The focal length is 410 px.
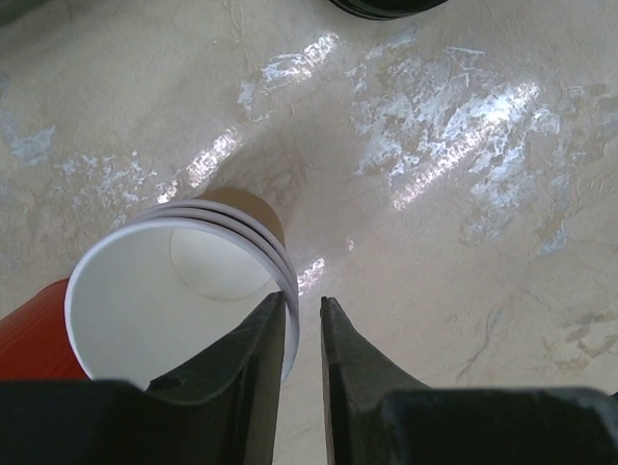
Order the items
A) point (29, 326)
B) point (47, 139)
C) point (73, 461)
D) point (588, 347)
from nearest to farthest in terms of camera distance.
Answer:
point (73, 461)
point (29, 326)
point (47, 139)
point (588, 347)

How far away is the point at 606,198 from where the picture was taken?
0.844ft

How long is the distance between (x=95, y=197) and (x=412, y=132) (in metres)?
0.205

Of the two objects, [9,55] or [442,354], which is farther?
[442,354]

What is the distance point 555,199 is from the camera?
0.846ft

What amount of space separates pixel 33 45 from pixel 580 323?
1.308 ft

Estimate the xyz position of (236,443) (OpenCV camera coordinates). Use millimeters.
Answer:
(-11, 31, 60)

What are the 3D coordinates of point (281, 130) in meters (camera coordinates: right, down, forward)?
(-0.016, -0.062, 0.247)

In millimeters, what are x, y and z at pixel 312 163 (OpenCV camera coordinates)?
(2, -43, 253)

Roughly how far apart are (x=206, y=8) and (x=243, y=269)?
0.493ft

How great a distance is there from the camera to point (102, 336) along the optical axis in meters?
0.169

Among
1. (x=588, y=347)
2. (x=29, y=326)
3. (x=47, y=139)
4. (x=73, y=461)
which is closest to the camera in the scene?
(x=73, y=461)

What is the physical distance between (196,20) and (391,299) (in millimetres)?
212

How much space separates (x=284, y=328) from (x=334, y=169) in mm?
145

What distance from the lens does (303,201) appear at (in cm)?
26.1

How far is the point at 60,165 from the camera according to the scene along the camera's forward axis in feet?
0.840

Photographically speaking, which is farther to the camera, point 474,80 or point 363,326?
point 363,326

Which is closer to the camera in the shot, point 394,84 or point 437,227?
point 394,84

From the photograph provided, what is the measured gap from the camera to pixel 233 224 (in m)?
0.152

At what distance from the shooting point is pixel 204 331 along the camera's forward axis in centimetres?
22.2

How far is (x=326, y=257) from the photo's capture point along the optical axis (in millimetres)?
273

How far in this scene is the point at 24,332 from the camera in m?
0.220
